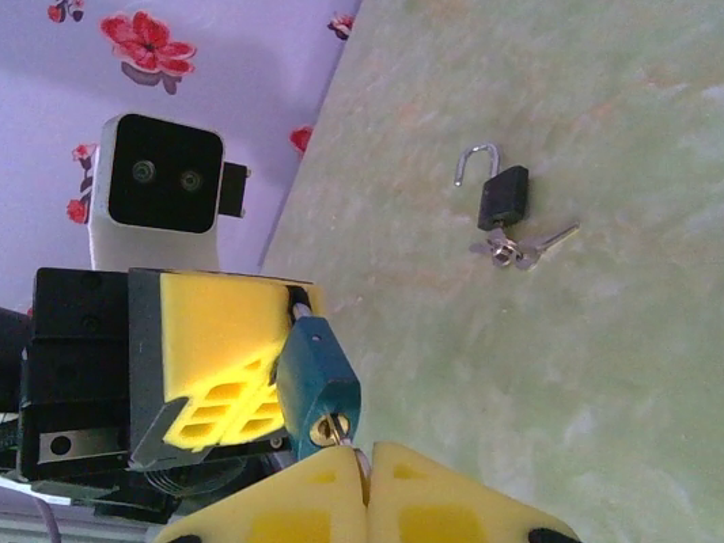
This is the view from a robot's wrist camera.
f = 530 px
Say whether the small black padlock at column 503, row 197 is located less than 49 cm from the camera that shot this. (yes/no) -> Yes
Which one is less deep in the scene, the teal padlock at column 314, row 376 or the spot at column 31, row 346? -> The teal padlock at column 314, row 376
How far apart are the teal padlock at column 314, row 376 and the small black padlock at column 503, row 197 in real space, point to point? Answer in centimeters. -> Roughly 20.4 cm
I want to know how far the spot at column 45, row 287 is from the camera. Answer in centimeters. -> Roughly 17.1 cm
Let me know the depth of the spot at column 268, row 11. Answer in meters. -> Roughly 0.727 m
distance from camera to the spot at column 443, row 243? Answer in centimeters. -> Roughly 34.3 cm
